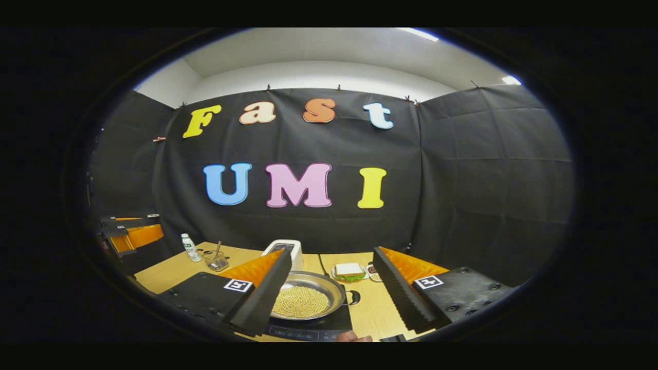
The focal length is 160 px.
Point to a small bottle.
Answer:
(191, 247)

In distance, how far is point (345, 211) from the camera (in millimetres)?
865

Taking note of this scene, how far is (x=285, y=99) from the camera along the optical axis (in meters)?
0.760

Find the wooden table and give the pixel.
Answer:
(170, 272)

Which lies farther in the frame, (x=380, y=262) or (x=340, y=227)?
(x=340, y=227)

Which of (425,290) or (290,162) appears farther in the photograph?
(290,162)

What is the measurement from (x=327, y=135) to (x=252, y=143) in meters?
0.455

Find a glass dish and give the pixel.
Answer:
(217, 261)

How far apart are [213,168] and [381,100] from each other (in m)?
1.229

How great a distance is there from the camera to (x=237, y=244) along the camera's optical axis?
0.847 m

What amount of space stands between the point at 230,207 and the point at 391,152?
3.490 feet

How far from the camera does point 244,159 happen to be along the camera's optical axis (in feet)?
2.618

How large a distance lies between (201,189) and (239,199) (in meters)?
0.324

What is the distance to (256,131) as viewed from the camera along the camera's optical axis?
2.570ft

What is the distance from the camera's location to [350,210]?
866mm

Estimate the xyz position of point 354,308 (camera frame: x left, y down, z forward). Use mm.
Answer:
(-80, 403, 358)

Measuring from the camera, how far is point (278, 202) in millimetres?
836

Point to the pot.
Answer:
(307, 298)

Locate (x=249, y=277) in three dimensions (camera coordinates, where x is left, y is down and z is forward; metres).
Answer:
(0.055, 0.063, 0.081)

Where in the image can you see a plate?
(336, 272)

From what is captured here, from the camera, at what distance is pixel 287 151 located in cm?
80.9

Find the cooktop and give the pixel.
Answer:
(314, 329)
